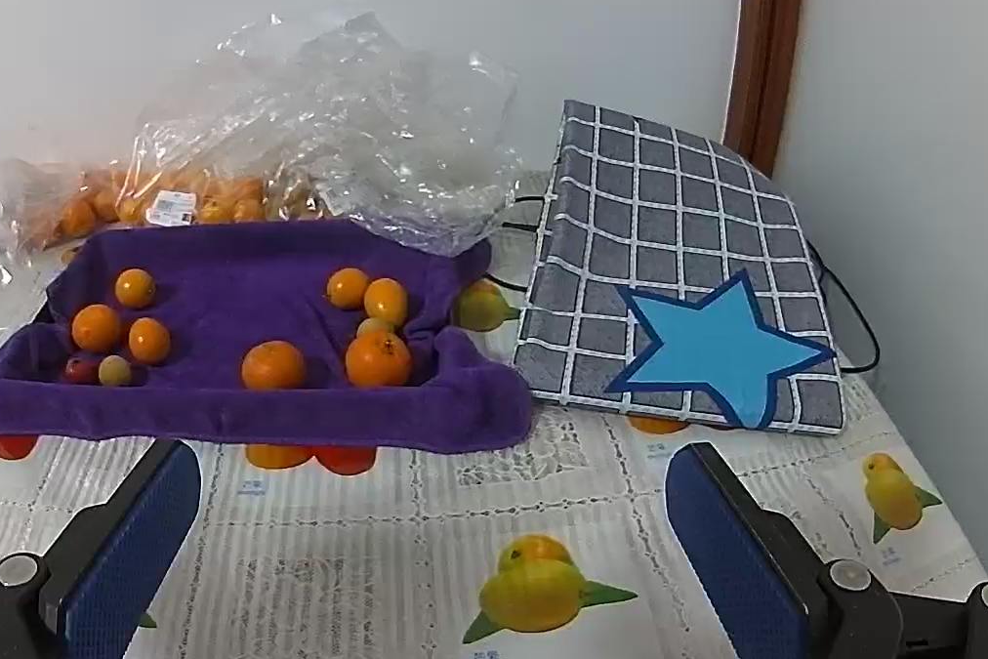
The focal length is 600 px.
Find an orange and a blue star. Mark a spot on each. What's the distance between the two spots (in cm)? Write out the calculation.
Orange: at (272, 365), depth: about 37.4 cm
Blue star: at (712, 344), depth: about 39.2 cm
Gap across the image: about 29.9 cm
Depth gap = 39.2 - 37.4 = 1.8 cm
Distance = sqrt(gap across the image^2 + depth gap^2) = sqrt(29.9^2 + 1.8^2) = 30.0 cm
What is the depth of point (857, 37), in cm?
44.9
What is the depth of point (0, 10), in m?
0.53
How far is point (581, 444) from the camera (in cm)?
35.1
